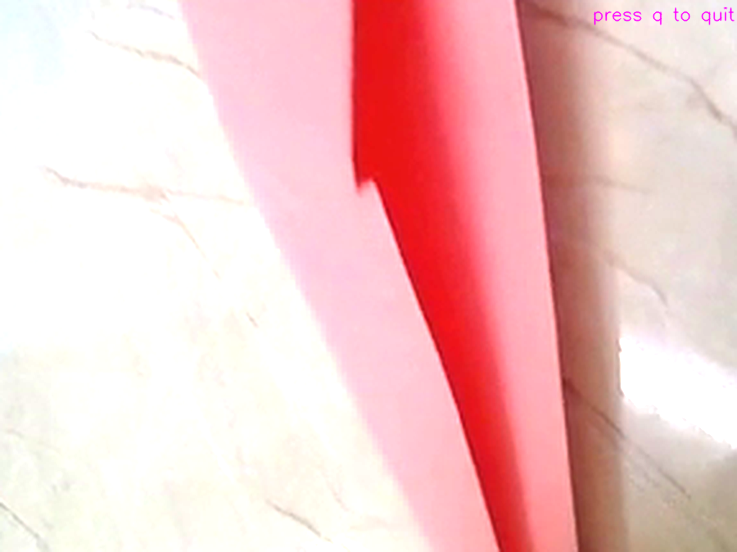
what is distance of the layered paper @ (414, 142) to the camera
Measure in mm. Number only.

79

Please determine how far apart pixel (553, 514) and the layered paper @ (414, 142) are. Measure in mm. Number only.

31

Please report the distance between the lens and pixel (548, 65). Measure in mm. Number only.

72

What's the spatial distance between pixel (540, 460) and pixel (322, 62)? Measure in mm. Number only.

36

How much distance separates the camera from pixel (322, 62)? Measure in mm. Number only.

84

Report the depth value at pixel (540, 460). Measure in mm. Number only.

76

